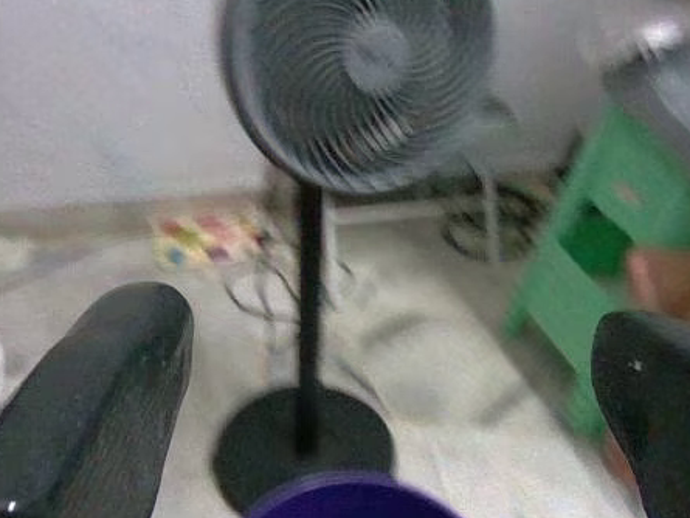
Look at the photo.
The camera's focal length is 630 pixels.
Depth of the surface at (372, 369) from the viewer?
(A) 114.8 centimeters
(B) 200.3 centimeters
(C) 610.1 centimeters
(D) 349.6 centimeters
A
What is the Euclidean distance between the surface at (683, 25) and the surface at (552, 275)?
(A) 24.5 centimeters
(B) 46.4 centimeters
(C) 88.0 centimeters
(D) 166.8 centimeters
B
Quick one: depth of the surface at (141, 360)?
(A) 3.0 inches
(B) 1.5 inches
A
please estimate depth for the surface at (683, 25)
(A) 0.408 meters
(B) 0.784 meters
B
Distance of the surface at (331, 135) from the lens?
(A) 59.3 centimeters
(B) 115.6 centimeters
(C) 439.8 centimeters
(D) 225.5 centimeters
A
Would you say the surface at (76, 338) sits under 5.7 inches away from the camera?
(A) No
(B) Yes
B
